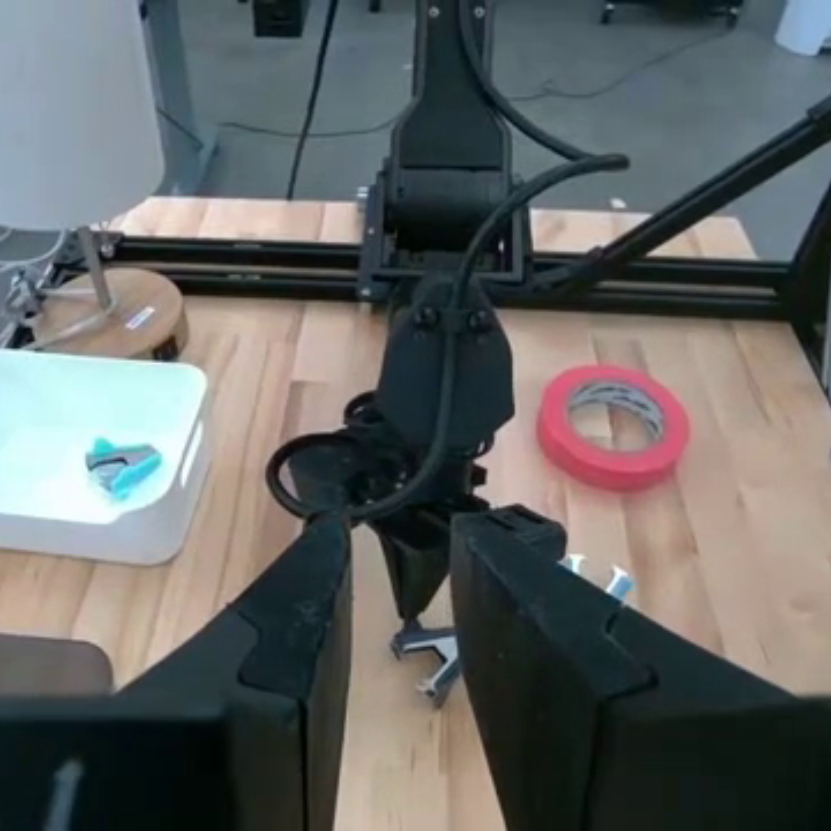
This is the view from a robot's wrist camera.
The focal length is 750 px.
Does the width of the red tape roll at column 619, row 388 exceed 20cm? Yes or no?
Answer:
no
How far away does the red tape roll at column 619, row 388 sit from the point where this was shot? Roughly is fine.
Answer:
approximately 64cm
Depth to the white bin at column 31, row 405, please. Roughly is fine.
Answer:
approximately 61cm
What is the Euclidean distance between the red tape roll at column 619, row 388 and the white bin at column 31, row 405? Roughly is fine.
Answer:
approximately 50cm
